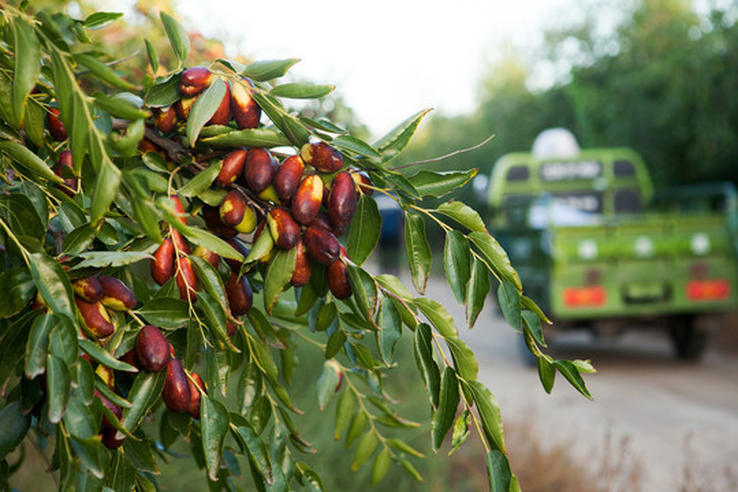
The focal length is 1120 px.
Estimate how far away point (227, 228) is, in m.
0.736
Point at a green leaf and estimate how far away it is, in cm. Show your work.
Location: (23, 64)
Endpoints: (19, 125), (26, 22)
Apparent span = sqrt((26 - 19)^2 + (125 - 22)^2) = 103 px
True span ≈ 5.5 cm
Depth = focal length * true span / apparent span = 1120 * 5.5 / 103 = 59.8 cm
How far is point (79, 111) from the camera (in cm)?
58.5
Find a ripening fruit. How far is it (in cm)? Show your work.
Location: (176, 387)
Endpoints: (172, 357), (179, 412)
Apparent span = sqrt((179 - 172)^2 + (412 - 357)^2) = 55 px
True span ≈ 3.4 cm
Depth = focal length * true span / apparent span = 1120 * 3.4 / 55 = 69.2 cm
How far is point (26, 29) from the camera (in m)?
0.598
